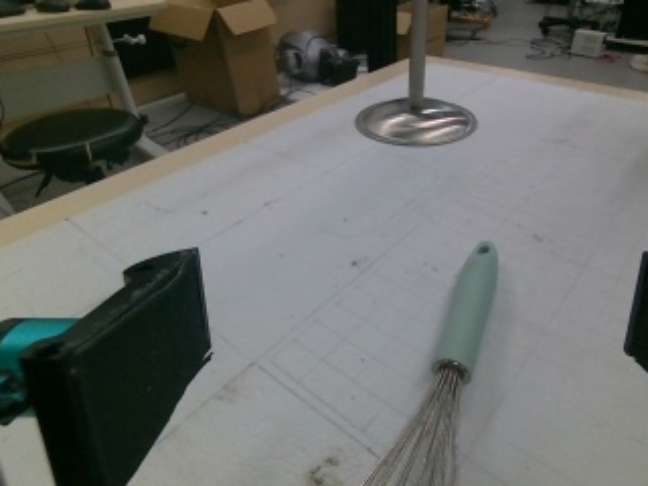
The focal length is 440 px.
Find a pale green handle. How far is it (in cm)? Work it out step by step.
Pixel: (472, 298)
Opposite edges: (449, 304), (486, 314)
Size in pixels = √((486 − 449)² + (314 − 304)²) = 38 px
True size ≈ 2.3 cm
Distance from the camera = focal length × true size ÷ size in pixels = 440 × 2.3 ÷ 38 = 26.6 cm
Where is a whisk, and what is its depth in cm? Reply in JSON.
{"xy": [418, 460], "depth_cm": 21.2}
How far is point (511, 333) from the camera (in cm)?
27.4
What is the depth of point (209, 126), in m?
2.19
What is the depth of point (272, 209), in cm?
39.5
